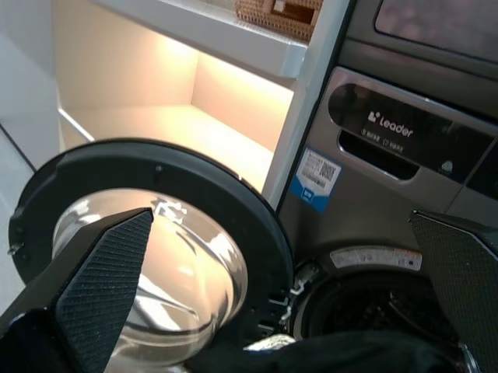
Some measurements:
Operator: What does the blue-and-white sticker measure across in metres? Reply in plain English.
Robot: 0.055 m, roughly.
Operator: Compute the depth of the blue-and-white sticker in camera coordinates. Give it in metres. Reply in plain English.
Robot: Close to 0.422 m.
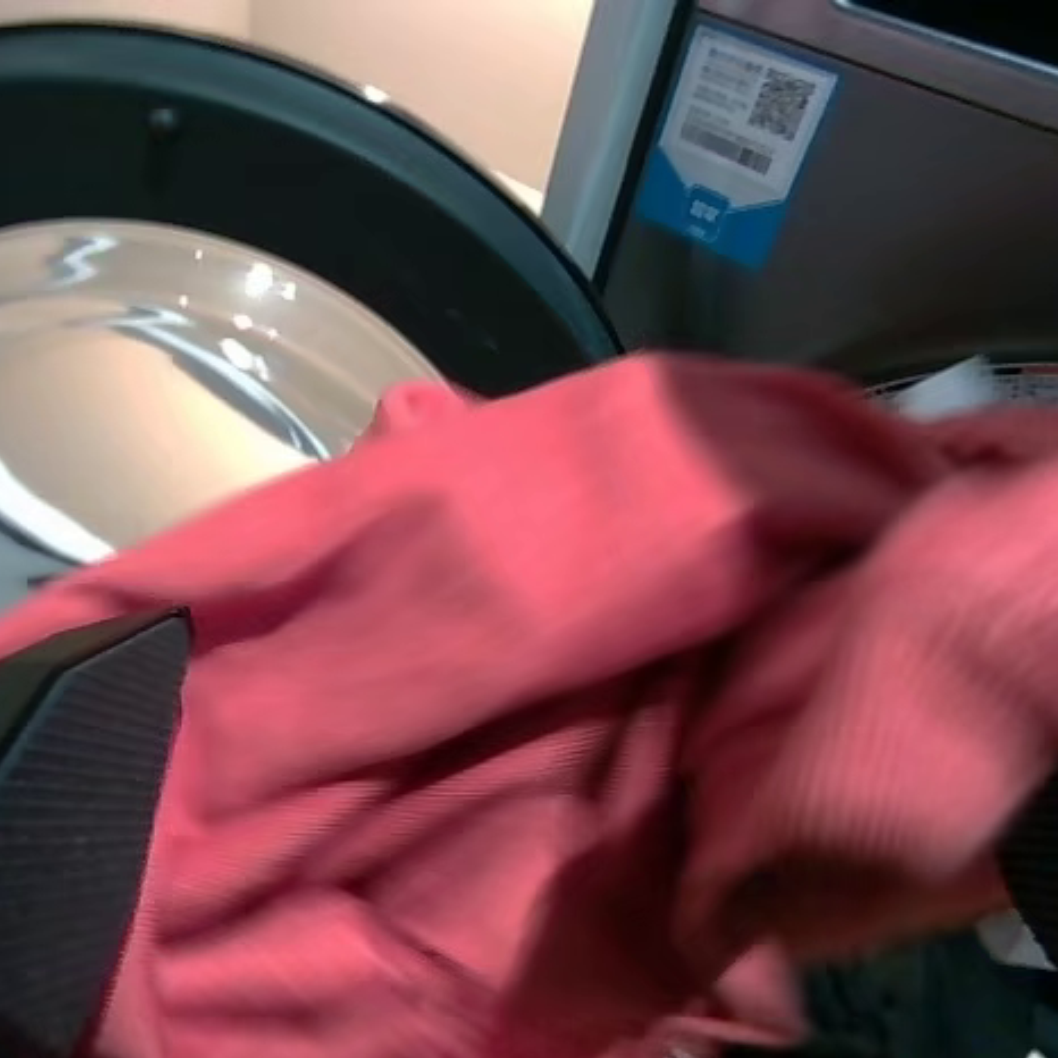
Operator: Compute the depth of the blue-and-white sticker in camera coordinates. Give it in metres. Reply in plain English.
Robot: Close to 0.327 m.
